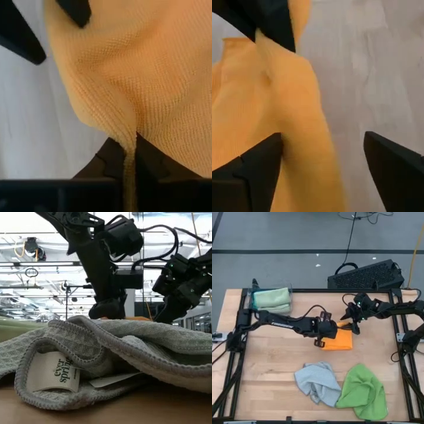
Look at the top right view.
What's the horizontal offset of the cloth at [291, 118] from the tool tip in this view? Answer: My estimate is 0.018 m to the left.
